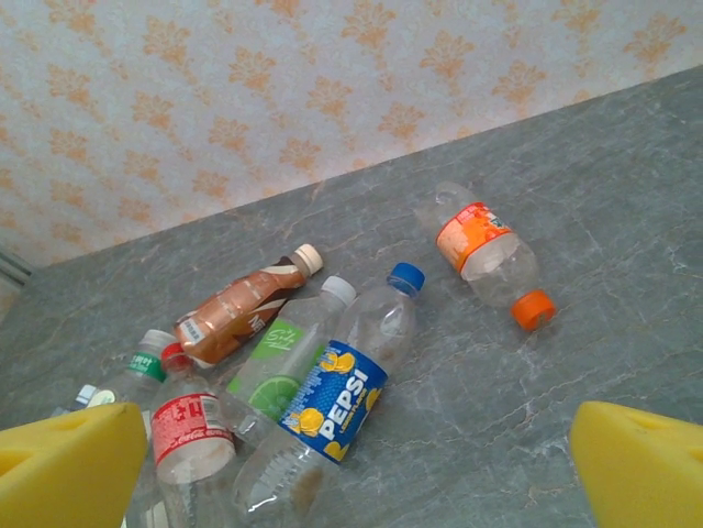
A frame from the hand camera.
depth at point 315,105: 20.6 in
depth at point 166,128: 21.6 in
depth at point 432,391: 13.8 in
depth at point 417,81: 19.7 in
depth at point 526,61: 18.9 in
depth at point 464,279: 16.0 in
